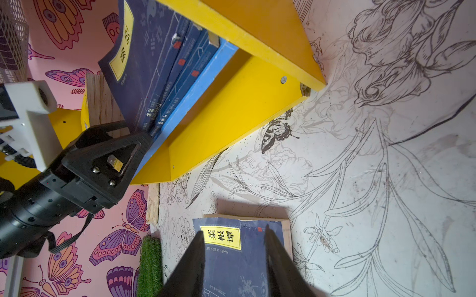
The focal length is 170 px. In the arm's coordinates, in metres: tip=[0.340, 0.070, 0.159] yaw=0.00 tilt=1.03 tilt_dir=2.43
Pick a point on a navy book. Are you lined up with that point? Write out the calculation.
Navy book: pixel (131, 65)
Where the gripper would land if it went straight down: (335, 203)
Gap right in the image ≈ -0.140 m
Gap up in the image ≈ 0.150 m
Image right, in the arm's axes = (cos(yaw), sin(yaw)) = (cos(0.00), sin(0.00)) = (1.000, 0.000)
Image up, in the arm's axes = (-sin(yaw), cos(yaw)) = (0.000, 1.000)
Move = gap right · image right + gap up · image up = -0.140 · (1.000, 0.000) + 0.150 · (0.000, 1.000) = (-0.140, 0.150) m
Target = tip + move = (0.340, 0.070) + (-0.140, 0.150) = (0.200, 0.220) m
Distance to move = √((-0.140)² + 0.150²) = 0.205 m
Lined up (within 0.02 m)? 0.205 ≥ 0.02, so no
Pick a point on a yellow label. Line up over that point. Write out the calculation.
Yellow label: pixel (219, 235)
Where the gripper would land if it went straight down: (335, 203)
Gap right in the image ≈ -0.180 m
Gap up in the image ≈ -0.074 m
Image right, in the arm's axes = (cos(yaw), sin(yaw)) = (cos(0.00), sin(0.00)) = (1.000, 0.000)
Image up, in the arm's axes = (-sin(yaw), cos(yaw)) = (0.000, 1.000)
Move = gap right · image right + gap up · image up = -0.180 · (1.000, 0.000) + (-0.074) · (0.000, 1.000) = (-0.180, -0.074) m
Target = tip + move = (0.340, 0.070) + (-0.180, -0.074) = (0.160, -0.004) m
Distance to move = √((-0.180)² + (-0.074)²) = 0.195 m
Lined up before moving (within 0.02 m)? 0.195 ≥ 0.02, so no
